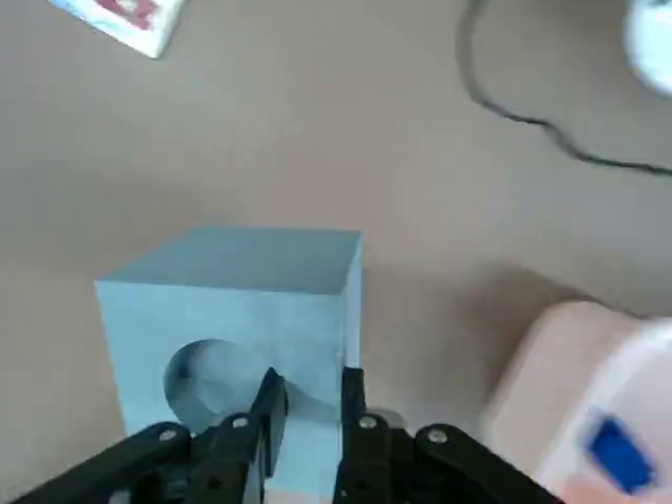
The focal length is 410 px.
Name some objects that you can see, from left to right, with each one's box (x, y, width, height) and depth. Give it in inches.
white round object: [164, 339, 105, 94]; 6.6 in
black cable: [456, 0, 216, 176]; 15.1 in
pink container: [483, 302, 189, 202]; 12.0 in

